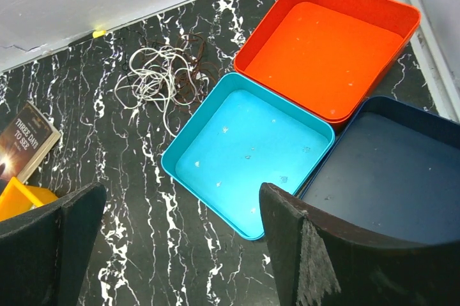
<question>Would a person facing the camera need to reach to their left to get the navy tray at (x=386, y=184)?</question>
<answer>Yes.</answer>
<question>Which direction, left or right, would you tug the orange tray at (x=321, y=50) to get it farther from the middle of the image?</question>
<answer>Right.</answer>
